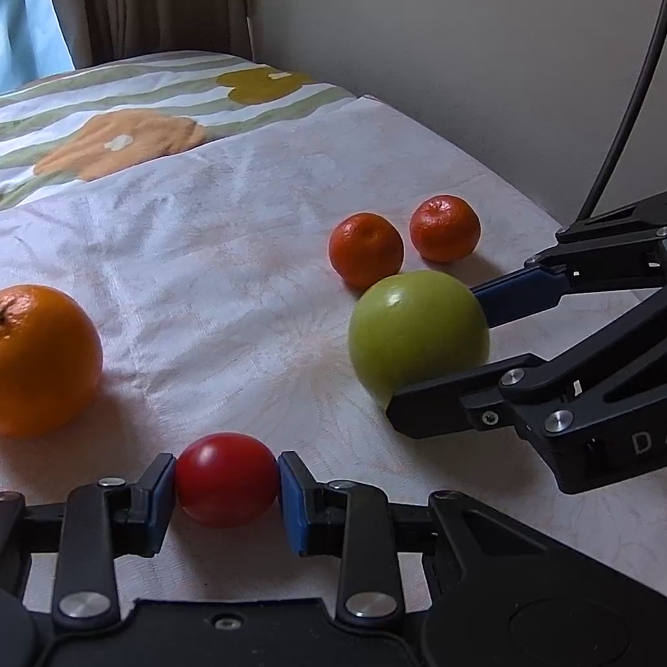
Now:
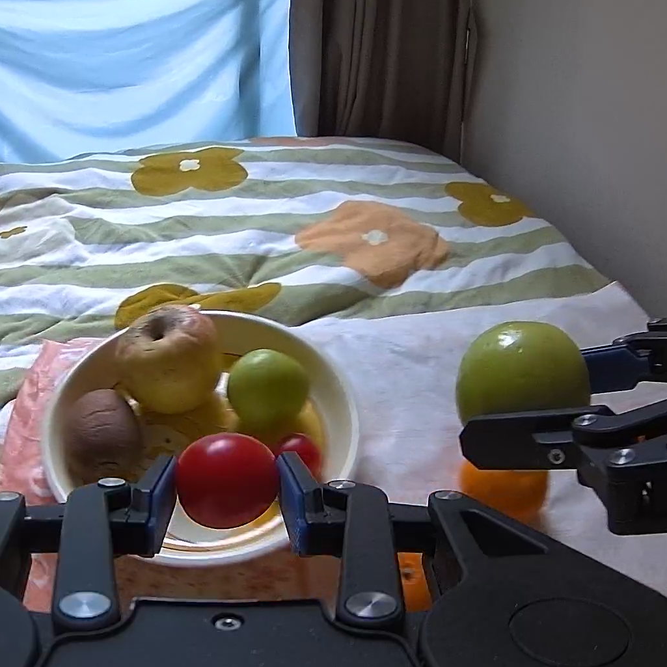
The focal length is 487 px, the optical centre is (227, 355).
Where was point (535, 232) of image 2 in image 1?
[315, 96]
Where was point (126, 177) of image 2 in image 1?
out of view
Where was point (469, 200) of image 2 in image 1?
[242, 84]
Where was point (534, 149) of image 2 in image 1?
[320, 22]
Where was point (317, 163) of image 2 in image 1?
[72, 90]
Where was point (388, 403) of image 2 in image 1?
out of view
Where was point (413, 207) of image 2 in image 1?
[173, 105]
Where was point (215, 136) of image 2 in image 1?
out of view
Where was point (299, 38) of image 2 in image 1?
out of view
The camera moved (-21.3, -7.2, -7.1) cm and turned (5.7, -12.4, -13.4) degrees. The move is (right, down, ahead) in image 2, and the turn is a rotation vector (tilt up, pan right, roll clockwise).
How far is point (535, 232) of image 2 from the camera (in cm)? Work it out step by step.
Same point in image 1: (315, 96)
Lens distortion: too large to triangulate
Depth by eye: about 83.0 cm
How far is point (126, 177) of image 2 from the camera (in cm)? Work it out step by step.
Same point in image 1: out of view, so can't triangulate
Depth by eye: about 104.3 cm
